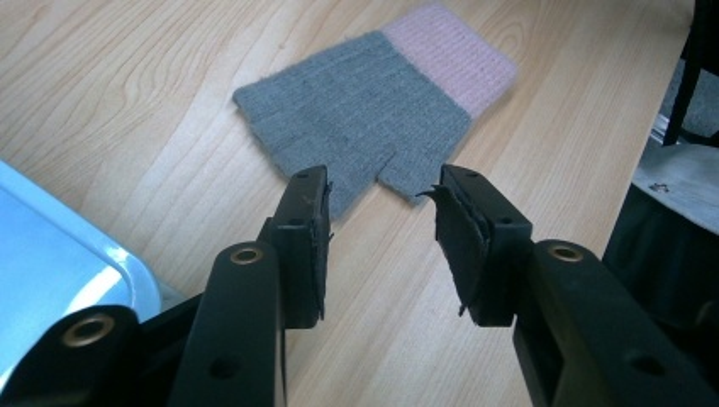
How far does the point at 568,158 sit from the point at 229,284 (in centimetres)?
24.0

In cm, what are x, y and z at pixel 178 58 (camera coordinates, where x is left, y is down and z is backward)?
(10.7, -8.6, -21.7)

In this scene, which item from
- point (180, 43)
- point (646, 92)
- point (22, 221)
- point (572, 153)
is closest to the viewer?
point (22, 221)

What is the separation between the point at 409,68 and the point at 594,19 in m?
0.169

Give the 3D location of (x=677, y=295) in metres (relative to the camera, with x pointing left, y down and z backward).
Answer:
(-0.192, 0.056, -0.220)

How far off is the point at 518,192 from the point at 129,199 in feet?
0.715

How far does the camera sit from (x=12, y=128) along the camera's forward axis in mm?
189

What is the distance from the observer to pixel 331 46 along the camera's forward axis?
23.8cm

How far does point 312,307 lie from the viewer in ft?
0.276

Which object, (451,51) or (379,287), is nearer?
(379,287)

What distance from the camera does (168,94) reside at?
209 millimetres

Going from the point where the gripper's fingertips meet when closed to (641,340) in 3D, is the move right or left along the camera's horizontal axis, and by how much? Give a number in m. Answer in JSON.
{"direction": "right", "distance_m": 0.037}

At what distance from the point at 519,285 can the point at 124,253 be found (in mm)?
103

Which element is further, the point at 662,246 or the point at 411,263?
the point at 662,246

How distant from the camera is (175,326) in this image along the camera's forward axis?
0.070 meters

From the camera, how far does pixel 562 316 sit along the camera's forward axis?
0.061 meters

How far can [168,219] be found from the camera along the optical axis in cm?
18.7

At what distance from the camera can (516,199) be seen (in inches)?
8.81

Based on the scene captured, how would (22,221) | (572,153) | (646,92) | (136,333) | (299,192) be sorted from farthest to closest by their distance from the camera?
(646,92) > (572,153) > (22,221) > (299,192) > (136,333)

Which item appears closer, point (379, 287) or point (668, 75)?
point (379, 287)

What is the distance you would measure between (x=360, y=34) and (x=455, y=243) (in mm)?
194

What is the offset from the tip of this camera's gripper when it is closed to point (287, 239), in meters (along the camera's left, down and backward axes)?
(0.020, 0.013, 0.028)

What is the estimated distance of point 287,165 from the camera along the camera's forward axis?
0.204 meters

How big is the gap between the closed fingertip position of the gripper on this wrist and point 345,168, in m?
0.105

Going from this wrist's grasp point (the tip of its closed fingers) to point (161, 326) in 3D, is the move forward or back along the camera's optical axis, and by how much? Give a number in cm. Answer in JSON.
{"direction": "back", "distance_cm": 3.9}

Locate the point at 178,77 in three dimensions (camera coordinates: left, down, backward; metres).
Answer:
(0.105, -0.074, -0.213)

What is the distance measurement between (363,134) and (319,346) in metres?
0.120
